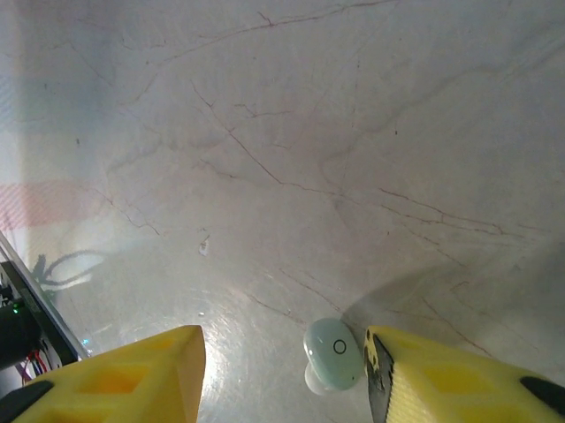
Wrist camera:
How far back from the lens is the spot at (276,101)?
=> 115 mm.
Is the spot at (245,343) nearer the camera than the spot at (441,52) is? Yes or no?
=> No.
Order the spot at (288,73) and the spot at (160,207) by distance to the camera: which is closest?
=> The spot at (288,73).
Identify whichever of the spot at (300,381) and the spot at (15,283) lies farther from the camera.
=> The spot at (15,283).
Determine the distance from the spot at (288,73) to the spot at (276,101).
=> 10 mm.
